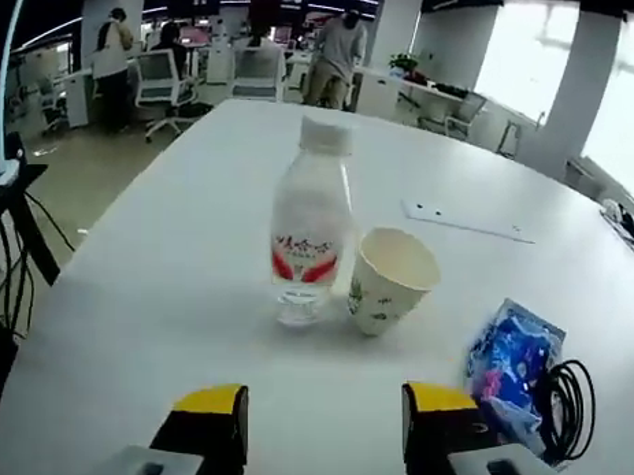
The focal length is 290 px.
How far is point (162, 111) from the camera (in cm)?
236.3
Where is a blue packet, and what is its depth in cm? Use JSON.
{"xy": [511, 362], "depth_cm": 22.7}
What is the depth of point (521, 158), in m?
1.31
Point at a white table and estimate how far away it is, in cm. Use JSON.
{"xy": [152, 331], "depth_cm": 22.0}
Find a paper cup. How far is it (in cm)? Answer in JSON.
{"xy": [386, 279], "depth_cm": 20.4}
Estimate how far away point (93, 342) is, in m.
0.19
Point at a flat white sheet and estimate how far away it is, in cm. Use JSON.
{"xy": [470, 219], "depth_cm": 47.0}
